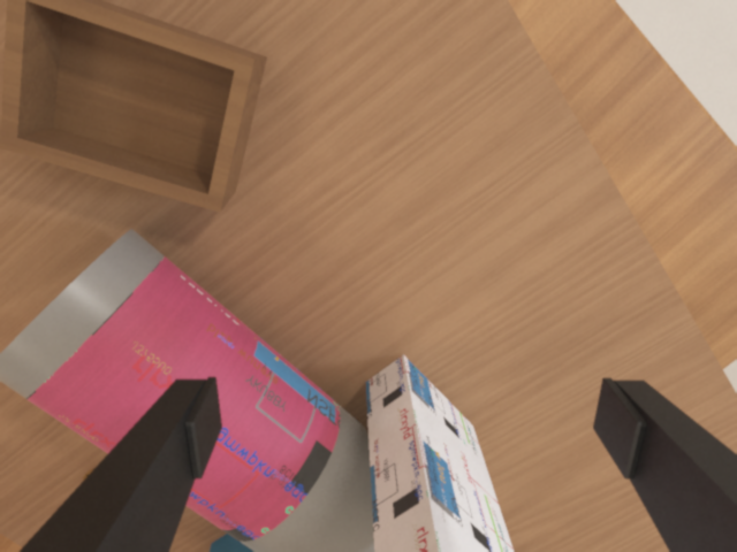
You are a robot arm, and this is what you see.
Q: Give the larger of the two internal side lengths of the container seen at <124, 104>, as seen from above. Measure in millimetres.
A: 63 mm
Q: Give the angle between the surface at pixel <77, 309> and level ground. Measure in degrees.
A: 37°
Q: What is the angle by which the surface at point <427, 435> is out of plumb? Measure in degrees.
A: 0°
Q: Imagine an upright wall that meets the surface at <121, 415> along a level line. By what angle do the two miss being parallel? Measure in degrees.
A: 85°
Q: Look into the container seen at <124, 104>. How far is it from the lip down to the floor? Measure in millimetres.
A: 23 mm
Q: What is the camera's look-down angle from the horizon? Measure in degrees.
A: 66°
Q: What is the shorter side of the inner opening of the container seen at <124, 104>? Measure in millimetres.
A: 42 mm
